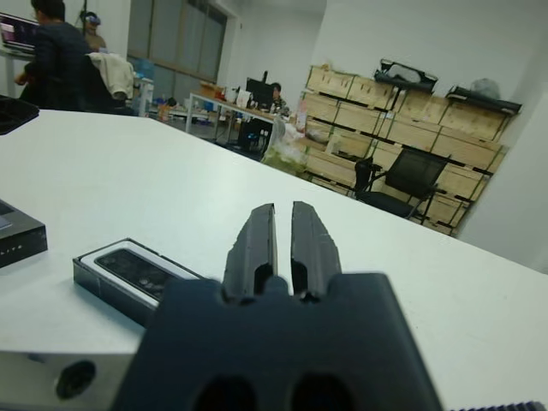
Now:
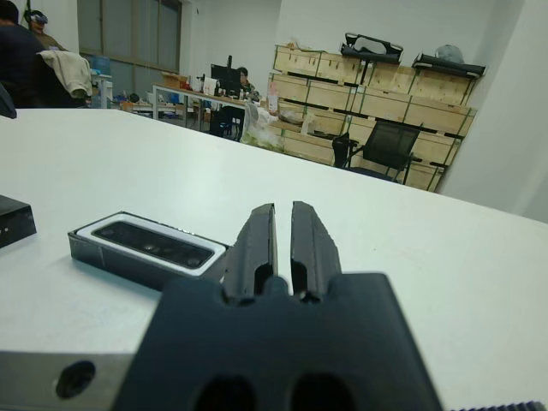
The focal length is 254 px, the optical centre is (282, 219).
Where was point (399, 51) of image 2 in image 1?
[433, 81]
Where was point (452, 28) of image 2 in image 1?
[491, 63]
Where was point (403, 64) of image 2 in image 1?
[436, 94]
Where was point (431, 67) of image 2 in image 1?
[465, 99]
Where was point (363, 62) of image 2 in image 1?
[396, 89]
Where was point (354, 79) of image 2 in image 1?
[384, 104]
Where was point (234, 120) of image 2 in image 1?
[262, 132]
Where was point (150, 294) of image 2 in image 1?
[136, 329]
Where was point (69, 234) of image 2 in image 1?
[74, 260]
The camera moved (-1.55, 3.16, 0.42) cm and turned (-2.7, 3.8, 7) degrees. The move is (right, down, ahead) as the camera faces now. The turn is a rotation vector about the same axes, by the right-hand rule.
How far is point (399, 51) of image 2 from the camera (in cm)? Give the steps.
In image 1: (433, 81)
Lens distortion: small
Corrected for the turn = (433, 81) rotated by (2.7, -3.8, -7) degrees = (397, 54)
Parallax in y = 54 - 51 = 3 px, too small to triangulate
Depth ≈ 247.2 cm
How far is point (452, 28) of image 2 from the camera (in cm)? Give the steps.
In image 1: (491, 63)
Lens distortion: small
Corrected for the turn = (491, 63) rotated by (2.7, -3.8, -7) degrees = (450, 31)
Parallax in y = 31 - 28 = 3 px, too small to triangulate
Depth ≈ 253.1 cm
